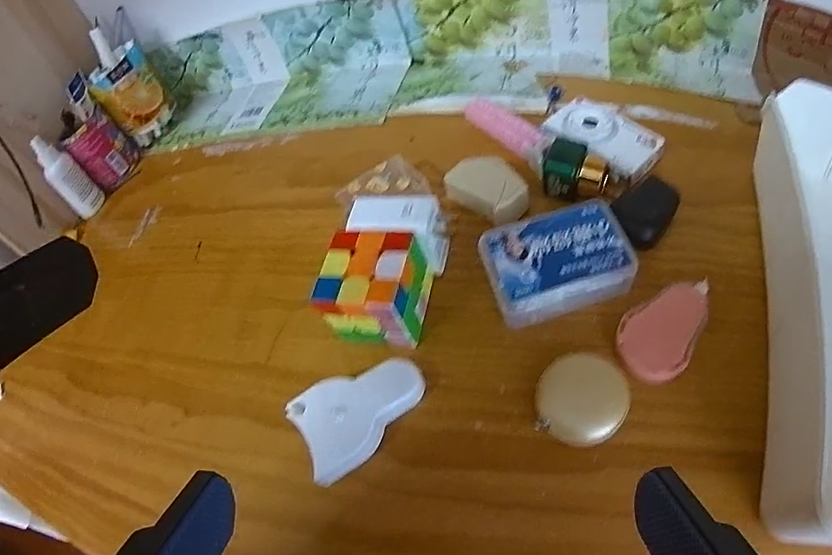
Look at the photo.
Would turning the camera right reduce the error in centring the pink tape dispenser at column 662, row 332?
yes

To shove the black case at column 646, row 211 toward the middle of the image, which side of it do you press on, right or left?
right

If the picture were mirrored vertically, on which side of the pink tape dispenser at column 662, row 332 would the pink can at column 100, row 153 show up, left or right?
left

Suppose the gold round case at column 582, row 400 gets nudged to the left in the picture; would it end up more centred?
yes

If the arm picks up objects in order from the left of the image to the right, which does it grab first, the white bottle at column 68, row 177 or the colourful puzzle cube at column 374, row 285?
the white bottle

